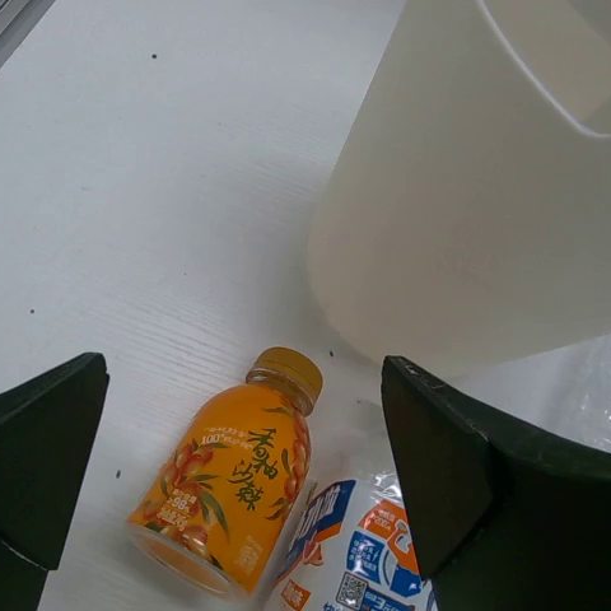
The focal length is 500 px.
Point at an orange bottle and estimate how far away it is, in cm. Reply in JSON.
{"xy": [233, 486], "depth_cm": 20.8}
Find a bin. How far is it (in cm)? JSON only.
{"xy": [498, 191], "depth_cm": 15.7}
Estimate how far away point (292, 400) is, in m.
0.253
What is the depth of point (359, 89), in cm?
39.5
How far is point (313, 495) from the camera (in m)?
0.256
